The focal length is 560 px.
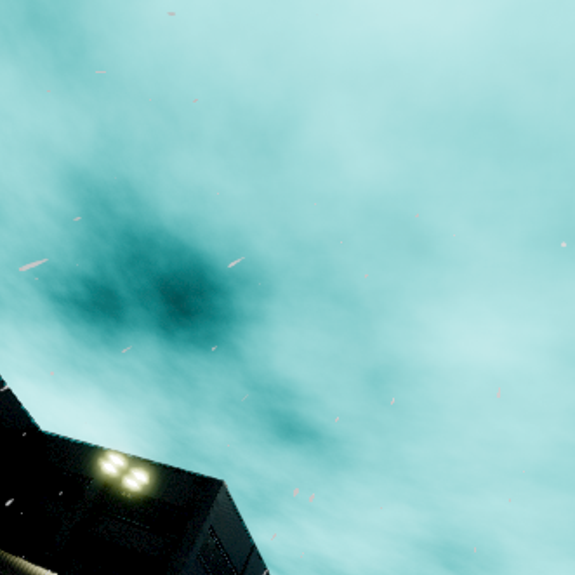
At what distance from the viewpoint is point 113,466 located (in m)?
24.4

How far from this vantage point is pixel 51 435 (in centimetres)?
3982

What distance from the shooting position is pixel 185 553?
30.8m

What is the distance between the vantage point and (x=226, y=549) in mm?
35424

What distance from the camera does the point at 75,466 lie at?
1462 inches

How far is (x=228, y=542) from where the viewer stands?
35564mm

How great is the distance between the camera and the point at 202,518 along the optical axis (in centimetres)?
3225

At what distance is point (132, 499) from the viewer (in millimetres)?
34433
